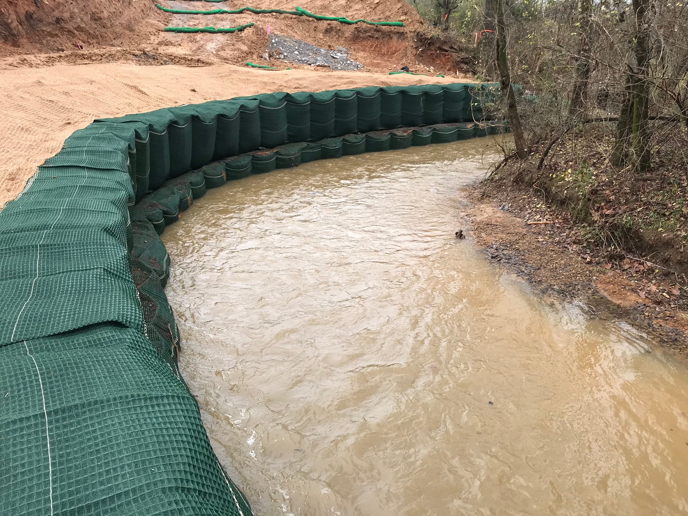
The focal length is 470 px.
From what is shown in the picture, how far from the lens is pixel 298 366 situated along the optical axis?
390cm

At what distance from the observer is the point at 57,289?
8.60 feet

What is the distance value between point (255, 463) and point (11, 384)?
5.35ft

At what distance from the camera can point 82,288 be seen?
8.68 ft

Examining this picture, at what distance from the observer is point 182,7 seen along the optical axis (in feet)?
59.2

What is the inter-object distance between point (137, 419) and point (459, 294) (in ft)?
12.2

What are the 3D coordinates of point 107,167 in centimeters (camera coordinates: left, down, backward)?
(237, -91, -470)

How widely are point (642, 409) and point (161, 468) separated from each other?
3.36 m

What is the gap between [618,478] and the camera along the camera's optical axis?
9.52ft

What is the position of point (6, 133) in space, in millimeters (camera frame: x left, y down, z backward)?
(4130, -1525, -5734)

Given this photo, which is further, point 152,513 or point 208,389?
point 208,389

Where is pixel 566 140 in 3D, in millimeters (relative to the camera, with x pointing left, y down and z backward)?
(-3622, -1919, -7629)

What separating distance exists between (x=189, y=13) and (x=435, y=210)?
14.3 m

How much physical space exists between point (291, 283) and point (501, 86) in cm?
516

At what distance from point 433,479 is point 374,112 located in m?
9.32

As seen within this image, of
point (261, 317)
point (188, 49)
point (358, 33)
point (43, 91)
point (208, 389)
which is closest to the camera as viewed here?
point (208, 389)

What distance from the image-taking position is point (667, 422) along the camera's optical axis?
331 cm

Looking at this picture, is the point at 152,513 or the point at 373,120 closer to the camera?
the point at 152,513

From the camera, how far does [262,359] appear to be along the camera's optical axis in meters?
4.00

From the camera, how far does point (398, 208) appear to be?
7.33m

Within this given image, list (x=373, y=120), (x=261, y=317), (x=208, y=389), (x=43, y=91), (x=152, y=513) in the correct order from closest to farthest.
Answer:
(x=152, y=513)
(x=208, y=389)
(x=261, y=317)
(x=43, y=91)
(x=373, y=120)

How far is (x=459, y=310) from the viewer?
465 cm

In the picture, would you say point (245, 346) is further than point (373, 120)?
No
